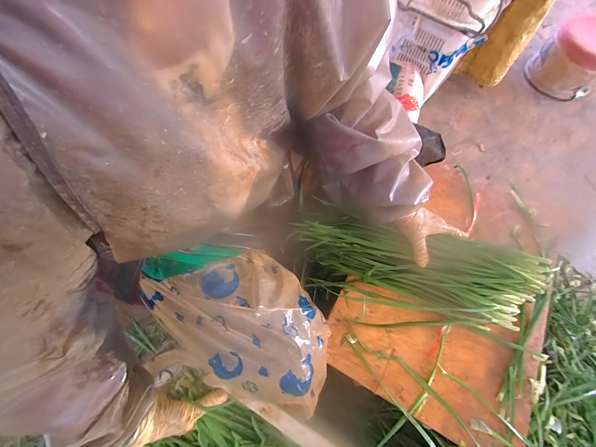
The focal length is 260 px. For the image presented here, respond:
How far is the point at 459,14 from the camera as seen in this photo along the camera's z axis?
71.2 cm

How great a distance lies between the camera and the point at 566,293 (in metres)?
0.775

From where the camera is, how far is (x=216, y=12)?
15.5 centimetres

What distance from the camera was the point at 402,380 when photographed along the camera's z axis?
1.462 feet

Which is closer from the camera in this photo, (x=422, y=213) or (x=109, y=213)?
(x=109, y=213)

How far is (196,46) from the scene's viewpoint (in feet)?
0.527

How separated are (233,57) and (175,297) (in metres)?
0.300

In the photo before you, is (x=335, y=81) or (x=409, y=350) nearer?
(x=335, y=81)

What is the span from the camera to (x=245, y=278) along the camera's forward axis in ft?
1.220

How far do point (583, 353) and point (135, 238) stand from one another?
1.041 metres

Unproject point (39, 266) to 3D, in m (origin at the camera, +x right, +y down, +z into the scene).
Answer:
(-0.176, 0.029, 0.175)

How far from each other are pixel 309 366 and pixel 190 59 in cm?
36.3

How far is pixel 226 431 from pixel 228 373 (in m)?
0.143

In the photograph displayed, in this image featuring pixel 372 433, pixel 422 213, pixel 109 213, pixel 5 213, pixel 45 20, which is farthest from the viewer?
pixel 372 433

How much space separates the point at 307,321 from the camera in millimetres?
366

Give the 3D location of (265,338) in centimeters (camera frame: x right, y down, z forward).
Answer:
(-4.3, 15.2, 33.9)

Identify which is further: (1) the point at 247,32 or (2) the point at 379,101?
(2) the point at 379,101

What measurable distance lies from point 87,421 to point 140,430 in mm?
70

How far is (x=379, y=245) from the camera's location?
1.592 feet

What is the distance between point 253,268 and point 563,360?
789mm

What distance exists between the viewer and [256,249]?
429 mm

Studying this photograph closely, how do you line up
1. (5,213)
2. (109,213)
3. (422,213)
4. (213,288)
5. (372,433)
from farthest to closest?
1. (372,433)
2. (422,213)
3. (213,288)
4. (109,213)
5. (5,213)

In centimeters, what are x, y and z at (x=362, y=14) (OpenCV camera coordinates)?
(5.4, -17.4, 21.4)
